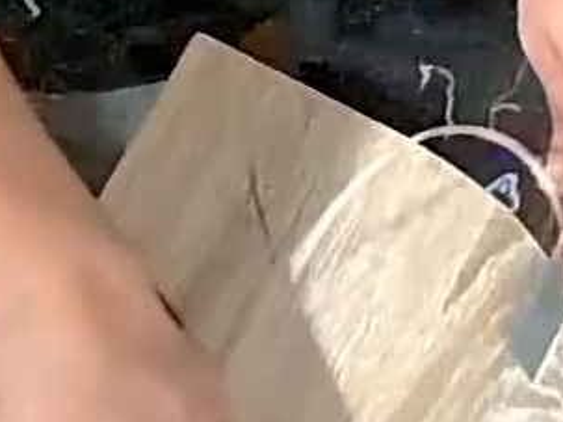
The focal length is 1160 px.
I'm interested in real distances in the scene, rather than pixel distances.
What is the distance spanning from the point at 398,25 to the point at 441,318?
0.739 feet

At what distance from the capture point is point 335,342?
1.445ft

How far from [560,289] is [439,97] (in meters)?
0.206

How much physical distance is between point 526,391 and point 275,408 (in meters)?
0.095

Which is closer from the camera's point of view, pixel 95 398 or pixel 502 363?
pixel 95 398

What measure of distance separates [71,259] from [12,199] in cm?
2.8

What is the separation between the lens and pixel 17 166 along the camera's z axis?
1.235 ft

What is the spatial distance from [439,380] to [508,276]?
48 mm

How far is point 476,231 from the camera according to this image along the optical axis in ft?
1.474

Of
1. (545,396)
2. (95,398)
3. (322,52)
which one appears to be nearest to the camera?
(95,398)

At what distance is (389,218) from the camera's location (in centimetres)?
45.2

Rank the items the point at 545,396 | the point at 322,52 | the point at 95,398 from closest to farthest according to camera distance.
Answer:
the point at 95,398 → the point at 545,396 → the point at 322,52

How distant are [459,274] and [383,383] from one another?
0.170ft

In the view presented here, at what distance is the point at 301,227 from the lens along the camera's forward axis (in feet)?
1.475

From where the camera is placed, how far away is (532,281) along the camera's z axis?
442mm

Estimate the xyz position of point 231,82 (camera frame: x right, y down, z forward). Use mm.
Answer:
(-20, -51, 464)

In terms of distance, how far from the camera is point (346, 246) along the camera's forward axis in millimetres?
449

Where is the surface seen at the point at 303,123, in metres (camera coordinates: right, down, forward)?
(0.009, -0.035, 0.460)

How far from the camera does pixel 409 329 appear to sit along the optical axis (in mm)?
442

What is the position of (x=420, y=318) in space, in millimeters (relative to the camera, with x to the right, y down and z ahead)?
(54, 41, 443)

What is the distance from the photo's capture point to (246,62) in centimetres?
46.6

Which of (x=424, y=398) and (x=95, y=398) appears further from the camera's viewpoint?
(x=424, y=398)

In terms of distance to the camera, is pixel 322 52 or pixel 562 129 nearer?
pixel 562 129
